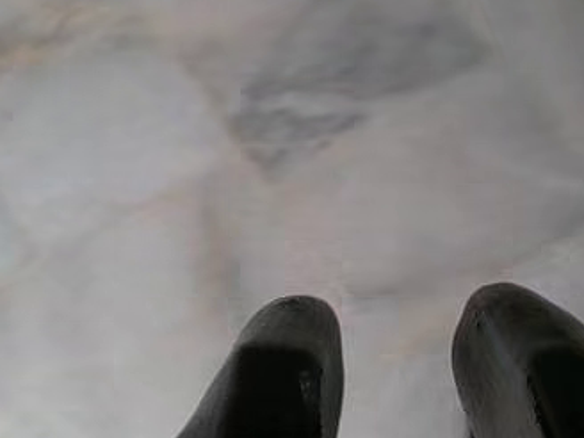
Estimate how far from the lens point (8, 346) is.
73.2cm
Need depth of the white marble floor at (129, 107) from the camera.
77.4cm
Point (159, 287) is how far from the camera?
70.9cm
